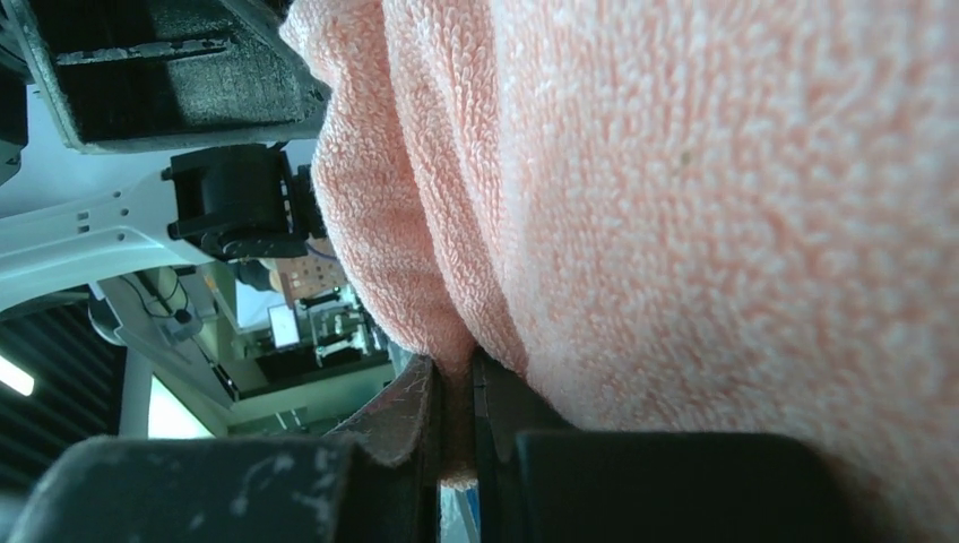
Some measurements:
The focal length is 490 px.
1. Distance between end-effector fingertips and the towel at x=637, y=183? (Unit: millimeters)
About 91 millimeters.
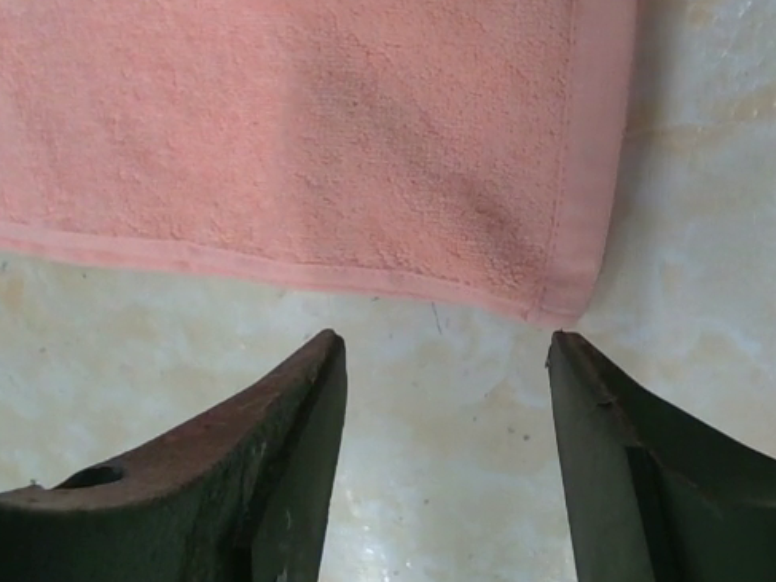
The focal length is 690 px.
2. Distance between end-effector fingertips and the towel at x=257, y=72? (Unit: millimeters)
About 121 millimeters.
